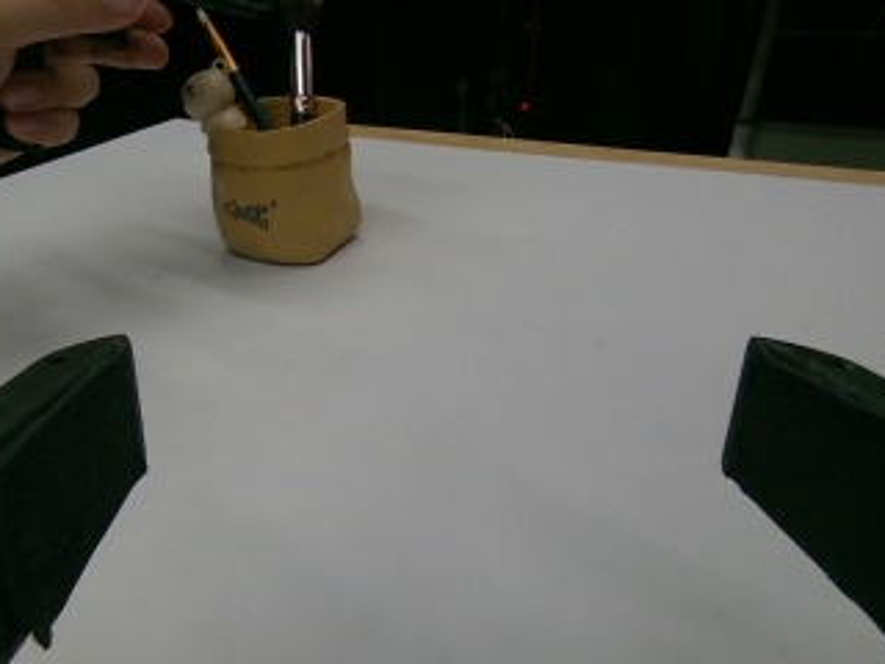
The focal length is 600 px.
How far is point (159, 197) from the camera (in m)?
0.465
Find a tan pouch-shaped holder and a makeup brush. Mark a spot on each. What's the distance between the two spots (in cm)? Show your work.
Tan pouch-shaped holder: at (286, 208), depth ~ 31.7 cm
Makeup brush: at (247, 95), depth ~ 31.9 cm
Offset across the image ~ 6.5 cm
Depth offset = 31.9 - 31.7 = 0.2 cm
Straight-line distance = sqrt(offset across the image**2 + depth offset**2) = sqrt(6.5**2 + 0.2**2) = 6.5 cm
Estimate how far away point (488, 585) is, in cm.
16.0
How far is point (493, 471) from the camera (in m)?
0.193
